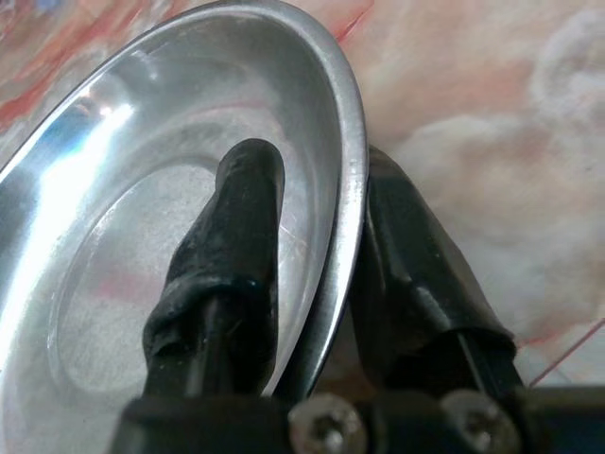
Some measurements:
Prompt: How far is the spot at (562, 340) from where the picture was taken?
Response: Looking through the camera, the spot at (562, 340) is about 8.3 cm away.

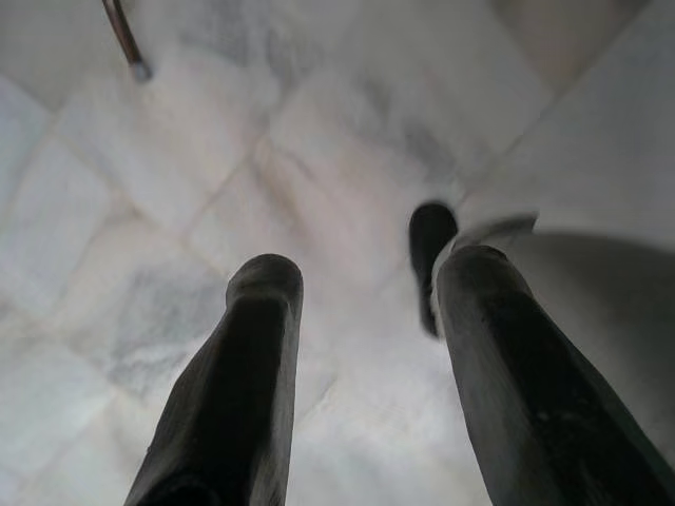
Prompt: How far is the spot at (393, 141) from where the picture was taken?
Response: Looking through the camera, the spot at (393, 141) is about 59.1 cm away.

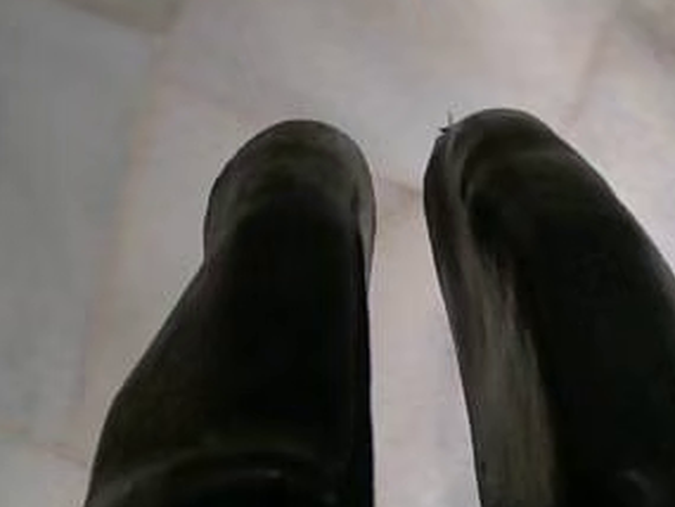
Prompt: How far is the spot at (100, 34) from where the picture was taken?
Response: Looking through the camera, the spot at (100, 34) is about 64.3 cm away.

